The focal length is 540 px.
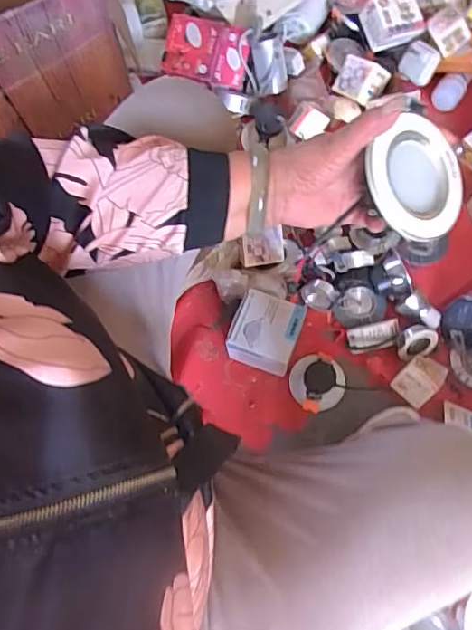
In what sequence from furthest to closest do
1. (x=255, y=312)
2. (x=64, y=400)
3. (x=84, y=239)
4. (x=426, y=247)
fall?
(x=426, y=247), (x=255, y=312), (x=84, y=239), (x=64, y=400)

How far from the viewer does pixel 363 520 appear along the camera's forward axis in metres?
0.368

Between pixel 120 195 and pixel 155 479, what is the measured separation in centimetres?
21.9

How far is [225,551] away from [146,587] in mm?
164

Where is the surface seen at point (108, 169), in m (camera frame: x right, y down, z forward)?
(-0.094, -0.106, 0.394)

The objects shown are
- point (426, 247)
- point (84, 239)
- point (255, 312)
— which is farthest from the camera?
point (426, 247)

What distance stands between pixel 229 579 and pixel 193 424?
0.378ft

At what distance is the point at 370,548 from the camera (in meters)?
0.360

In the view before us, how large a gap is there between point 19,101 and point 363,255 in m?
0.541

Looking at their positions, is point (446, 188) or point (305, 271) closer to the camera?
point (446, 188)

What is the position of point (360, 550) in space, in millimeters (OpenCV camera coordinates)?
(83, 158, 362)

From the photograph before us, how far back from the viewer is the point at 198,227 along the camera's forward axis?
441mm

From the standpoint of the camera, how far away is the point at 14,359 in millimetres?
262

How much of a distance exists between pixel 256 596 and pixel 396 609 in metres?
0.095

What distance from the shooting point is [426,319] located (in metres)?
0.873

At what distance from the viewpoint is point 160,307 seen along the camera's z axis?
1.665 feet

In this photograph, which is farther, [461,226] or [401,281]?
[461,226]

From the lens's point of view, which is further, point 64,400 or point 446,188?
point 446,188

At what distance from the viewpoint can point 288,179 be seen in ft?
1.386

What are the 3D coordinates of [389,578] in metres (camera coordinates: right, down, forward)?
(0.101, 0.173, 0.354)

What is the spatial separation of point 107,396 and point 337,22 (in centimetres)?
99.1

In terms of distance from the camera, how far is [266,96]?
3.324 feet

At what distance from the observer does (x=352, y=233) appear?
92.9 cm
